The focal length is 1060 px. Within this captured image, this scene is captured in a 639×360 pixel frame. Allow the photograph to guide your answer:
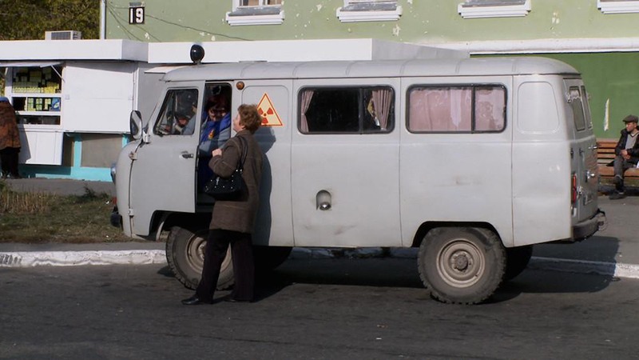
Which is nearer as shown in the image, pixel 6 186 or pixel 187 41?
pixel 6 186

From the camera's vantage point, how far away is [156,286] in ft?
34.8

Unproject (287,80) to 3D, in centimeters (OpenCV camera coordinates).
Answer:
(-29, -92, 978)

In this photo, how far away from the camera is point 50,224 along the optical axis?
14133 millimetres

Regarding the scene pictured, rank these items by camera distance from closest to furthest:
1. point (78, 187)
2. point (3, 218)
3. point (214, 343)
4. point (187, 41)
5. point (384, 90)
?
1. point (214, 343)
2. point (384, 90)
3. point (3, 218)
4. point (78, 187)
5. point (187, 41)

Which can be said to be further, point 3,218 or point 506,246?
point 3,218

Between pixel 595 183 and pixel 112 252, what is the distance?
5439mm

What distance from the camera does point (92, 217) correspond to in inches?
583

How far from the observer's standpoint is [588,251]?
12336 mm

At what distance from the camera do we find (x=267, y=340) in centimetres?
804

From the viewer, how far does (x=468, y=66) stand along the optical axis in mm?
9312

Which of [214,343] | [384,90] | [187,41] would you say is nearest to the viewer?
[214,343]

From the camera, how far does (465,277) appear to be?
9.47 meters

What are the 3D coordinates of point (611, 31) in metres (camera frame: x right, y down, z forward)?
(5.63, -2.86, 20.39)

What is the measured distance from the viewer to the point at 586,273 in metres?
11.4

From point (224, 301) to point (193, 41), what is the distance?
15285 millimetres

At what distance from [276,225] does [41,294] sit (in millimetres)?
2332

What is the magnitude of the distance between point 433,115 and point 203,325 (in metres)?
2.73

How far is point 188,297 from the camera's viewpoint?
998 cm

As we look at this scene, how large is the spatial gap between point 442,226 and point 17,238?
6.06 metres

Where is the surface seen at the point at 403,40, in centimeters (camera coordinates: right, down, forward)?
(177, -293, 2220)

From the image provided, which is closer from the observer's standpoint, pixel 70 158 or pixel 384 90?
pixel 384 90

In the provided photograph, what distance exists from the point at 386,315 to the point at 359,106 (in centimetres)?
190
